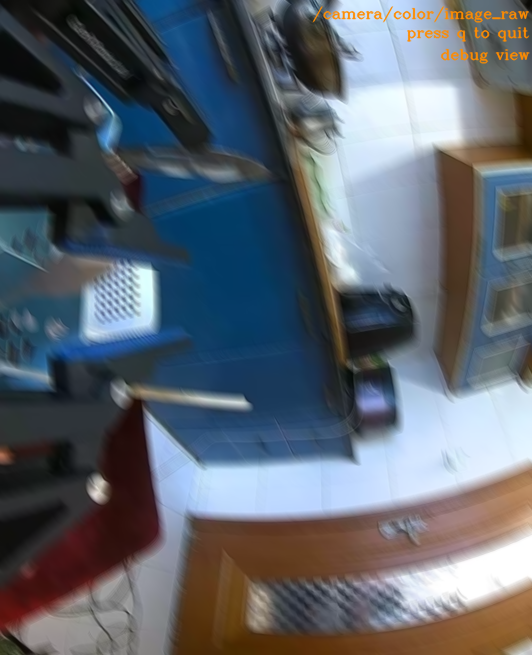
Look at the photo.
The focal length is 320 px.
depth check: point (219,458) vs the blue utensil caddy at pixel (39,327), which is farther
point (219,458)
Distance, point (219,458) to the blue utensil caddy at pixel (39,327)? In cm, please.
145.6
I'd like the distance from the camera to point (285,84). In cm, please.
66.3
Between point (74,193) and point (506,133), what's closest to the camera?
point (74,193)
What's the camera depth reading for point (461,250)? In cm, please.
99.4
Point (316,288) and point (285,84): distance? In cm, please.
55.2
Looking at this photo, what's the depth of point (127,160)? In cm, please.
16.6
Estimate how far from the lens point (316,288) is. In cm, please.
75.9
